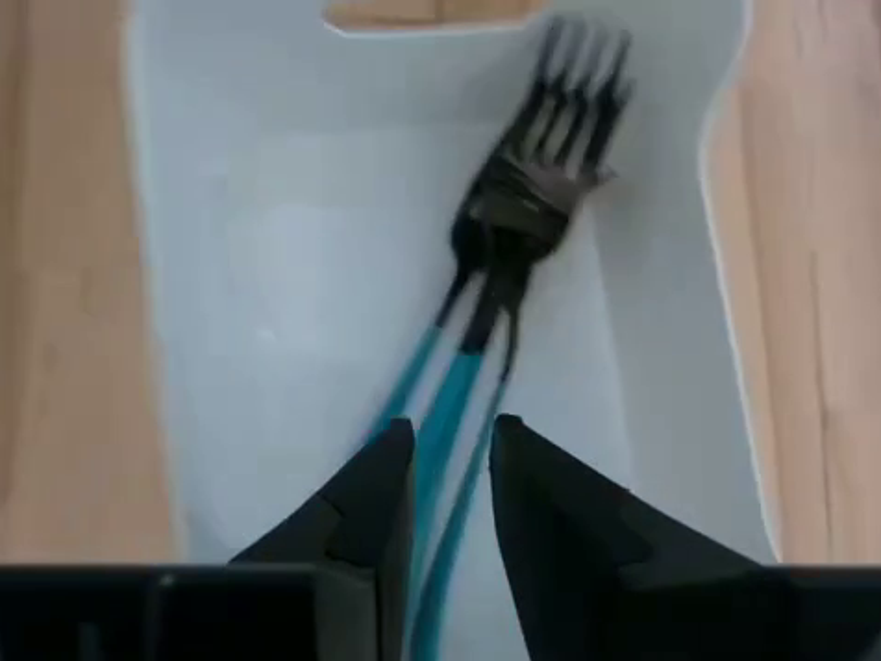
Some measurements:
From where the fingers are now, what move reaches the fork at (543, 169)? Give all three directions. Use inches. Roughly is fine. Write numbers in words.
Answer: one inch to the right, two inches up and three inches forward
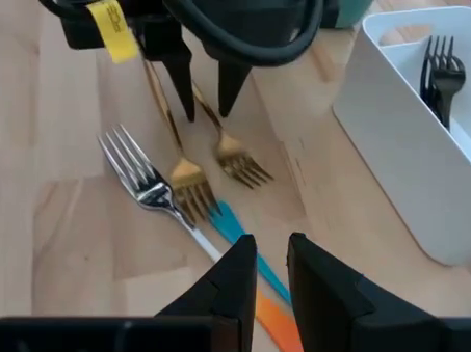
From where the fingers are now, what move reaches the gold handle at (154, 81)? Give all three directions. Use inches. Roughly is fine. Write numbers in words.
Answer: four inches to the left, two inches up and eight inches forward
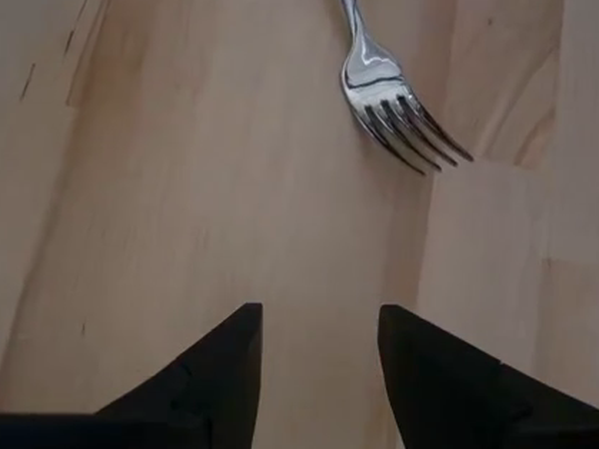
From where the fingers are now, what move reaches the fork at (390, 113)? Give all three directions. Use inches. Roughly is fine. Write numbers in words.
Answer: one inch to the right, two inches up and four inches forward
